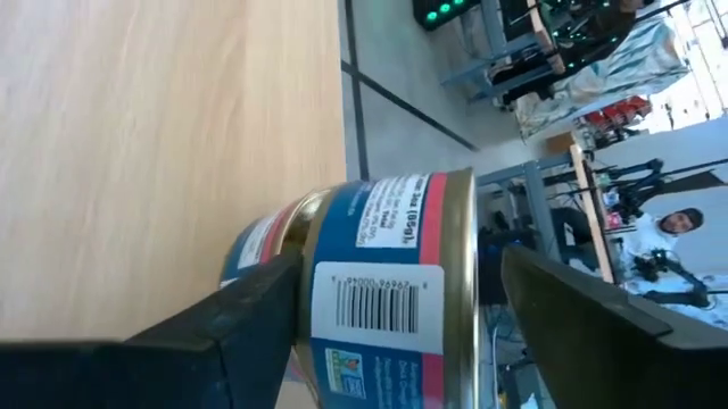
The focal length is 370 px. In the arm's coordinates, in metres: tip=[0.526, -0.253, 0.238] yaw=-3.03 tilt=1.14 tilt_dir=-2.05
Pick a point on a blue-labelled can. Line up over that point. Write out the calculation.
Blue-labelled can: pixel (381, 285)
Going straight down, the gripper lands at: (227, 309)
Error right in the image ≈ -0.015 m (measured in the arm's xy plane; from this camera angle, the point appears right of the landing spot)
Error up in the image ≈ -0.009 m (measured in the arm's xy plane; from this camera angle, the point appears above the landing spot)
Image right, in the arm's axes = (cos(yaw), sin(yaw)) = (cos(-3.03), sin(-3.03)) = (-0.994, -0.111)
Image up, in the arm's axes = (-sin(yaw), cos(yaw)) = (0.111, -0.994)
Move = error right × image right + error up × image up = -0.015 × (-0.994, -0.111) + (-0.009) × (0.111, -0.994) = (0.014, 0.011) m
New position = tip + move = (0.526, -0.253) + (0.014, 0.011) = (0.540, -0.242) m
Distance to move = √(0.014² + 0.011²) = 0.018 m
Lined up to begin with (within 0.02 m)? 0.018 < 0.02, so yes
